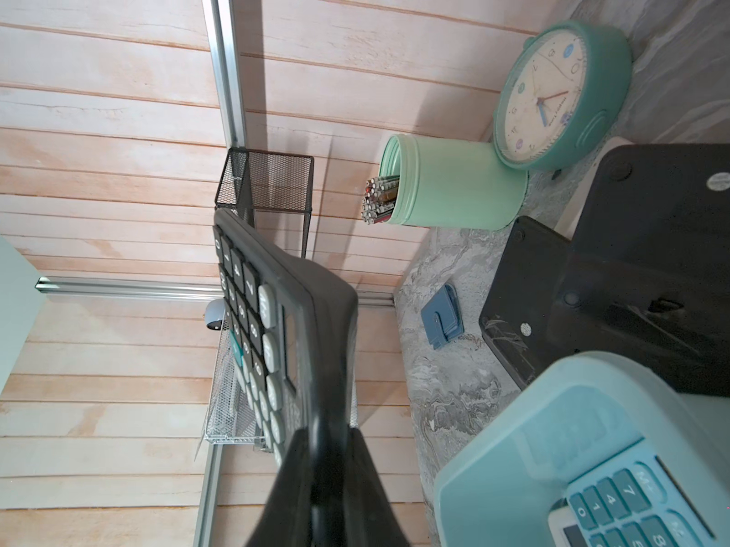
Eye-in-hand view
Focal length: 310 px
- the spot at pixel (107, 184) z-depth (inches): 21.2
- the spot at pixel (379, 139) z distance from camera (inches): 20.3
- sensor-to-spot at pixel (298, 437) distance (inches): 3.3
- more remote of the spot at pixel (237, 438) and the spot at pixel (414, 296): spot at pixel (414, 296)
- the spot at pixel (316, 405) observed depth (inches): 2.9
